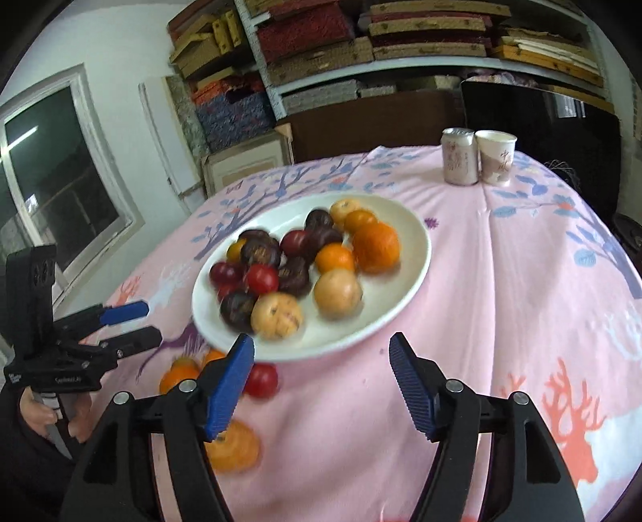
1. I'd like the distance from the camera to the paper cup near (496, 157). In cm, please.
Approx. 28.5 cm
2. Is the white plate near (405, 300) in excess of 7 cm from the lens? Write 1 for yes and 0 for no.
1
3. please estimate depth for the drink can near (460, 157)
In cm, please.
Approx. 31.7 cm
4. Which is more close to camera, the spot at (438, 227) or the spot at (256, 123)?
The spot at (438, 227)
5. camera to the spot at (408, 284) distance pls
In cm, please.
Approx. 19.0 cm
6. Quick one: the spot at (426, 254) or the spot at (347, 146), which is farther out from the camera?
The spot at (347, 146)
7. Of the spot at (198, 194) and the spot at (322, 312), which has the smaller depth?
The spot at (322, 312)
